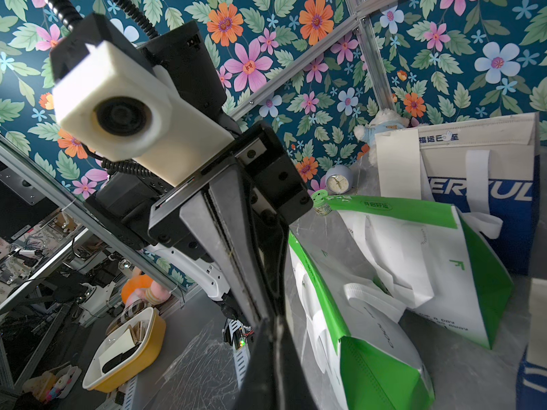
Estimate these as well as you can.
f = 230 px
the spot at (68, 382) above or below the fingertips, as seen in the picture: below
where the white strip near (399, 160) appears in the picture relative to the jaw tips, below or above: above
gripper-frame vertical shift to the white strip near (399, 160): down: 3.1 cm
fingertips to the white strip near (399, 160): 39.0 cm
